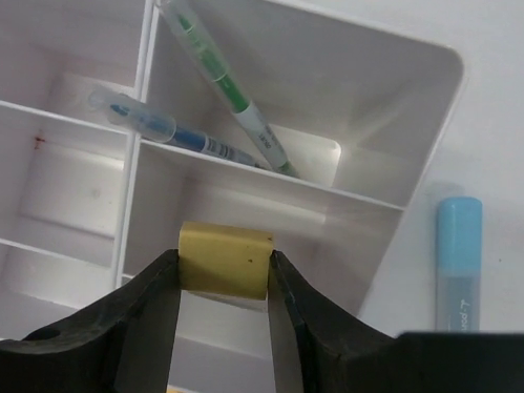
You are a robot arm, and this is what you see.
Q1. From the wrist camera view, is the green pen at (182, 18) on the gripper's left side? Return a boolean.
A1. true

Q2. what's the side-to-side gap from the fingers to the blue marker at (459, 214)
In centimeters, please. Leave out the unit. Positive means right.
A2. +13.2

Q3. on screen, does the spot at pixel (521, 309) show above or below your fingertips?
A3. below

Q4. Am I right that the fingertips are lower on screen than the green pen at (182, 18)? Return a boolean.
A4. true

